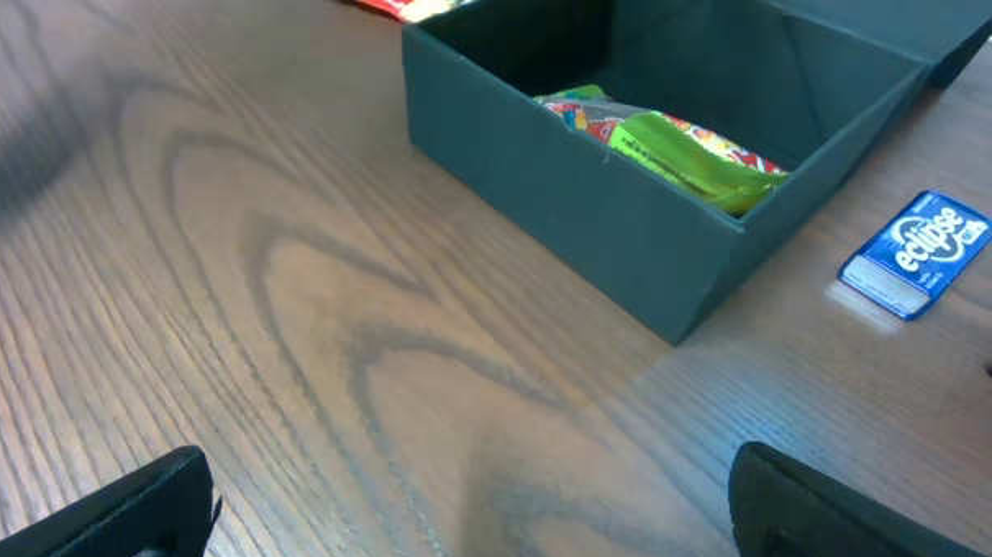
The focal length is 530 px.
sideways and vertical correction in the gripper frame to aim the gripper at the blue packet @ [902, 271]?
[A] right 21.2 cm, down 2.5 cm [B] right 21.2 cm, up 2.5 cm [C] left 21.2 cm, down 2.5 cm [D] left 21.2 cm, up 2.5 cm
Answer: [A]
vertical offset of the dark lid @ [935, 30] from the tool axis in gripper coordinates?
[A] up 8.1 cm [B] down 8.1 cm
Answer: [A]
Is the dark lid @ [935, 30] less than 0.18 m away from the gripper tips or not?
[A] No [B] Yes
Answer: [A]
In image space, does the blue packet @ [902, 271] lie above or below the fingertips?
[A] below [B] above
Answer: [B]
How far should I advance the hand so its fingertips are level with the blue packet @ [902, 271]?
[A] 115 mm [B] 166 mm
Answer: [B]
